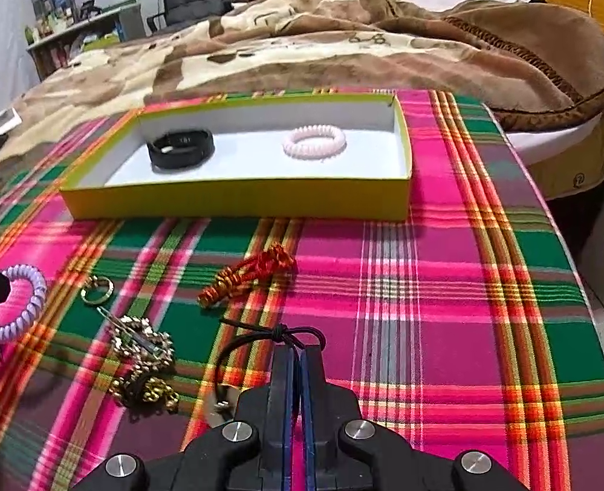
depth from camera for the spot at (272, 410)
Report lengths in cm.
About 8.7 cm.
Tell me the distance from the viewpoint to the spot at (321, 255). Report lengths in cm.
About 22.4 cm.
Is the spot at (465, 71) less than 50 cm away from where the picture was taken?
No.
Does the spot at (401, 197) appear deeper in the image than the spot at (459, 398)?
Yes.
